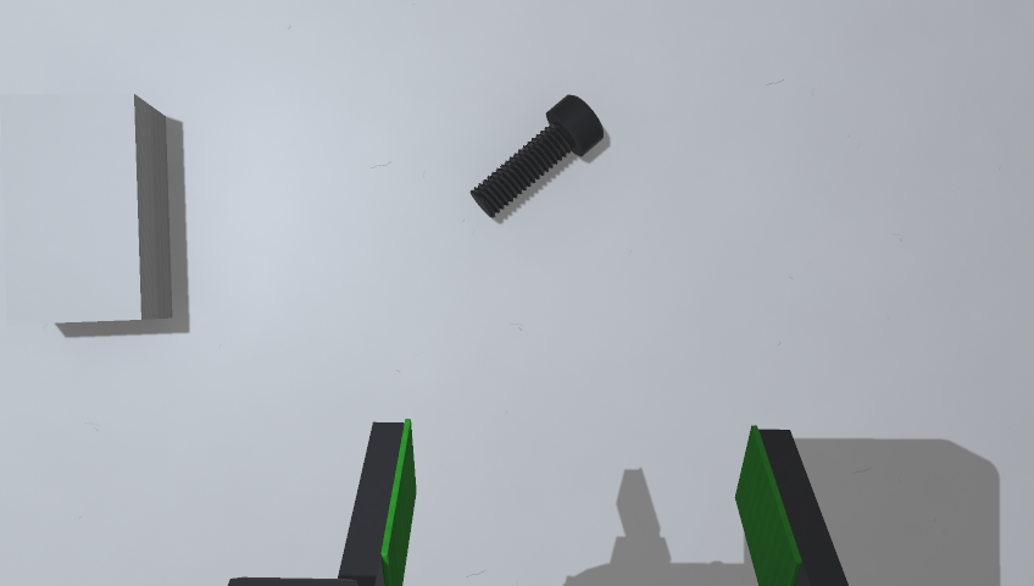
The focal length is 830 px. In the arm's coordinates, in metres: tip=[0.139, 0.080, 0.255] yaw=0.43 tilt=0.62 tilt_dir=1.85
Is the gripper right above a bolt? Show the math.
Bolt: pixel (541, 153)
Spot straight below the gripper: (481, 360)
Gap right in the picture ≈ 0.022 m
Gap up in the picture ≈ 0.090 m
Picture right, in the arm's axes = (cos(yaw), sin(yaw)) = (cos(0.43), sin(0.43)) = (0.909, 0.417)
Picture up, in the arm's axes = (-sin(yaw), cos(yaw)) = (-0.417, 0.909)
Move = gap right * picture right + gap up * picture up = 0.022 * (0.909, 0.417) + 0.090 * (-0.417, 0.909) = (-0.018, 0.091) m
Target = tip + move = (0.139, 0.080) + (-0.018, 0.091) = (0.121, 0.171) m
Distance to move = sqrt((-0.018)^2 + 0.091^2) = 0.093 m
Lined up (within 0.02 m)? 0.093 >= 0.02, so no
